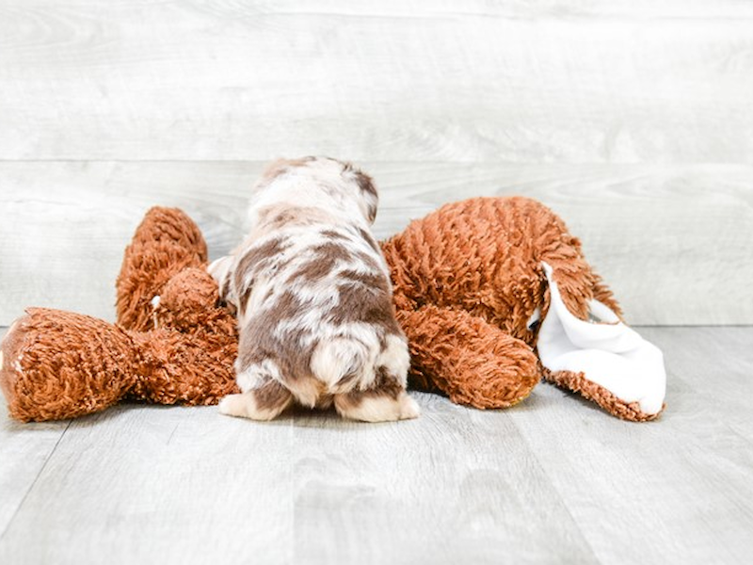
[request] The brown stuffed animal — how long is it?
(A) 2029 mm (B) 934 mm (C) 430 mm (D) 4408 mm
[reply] (C) 430 mm
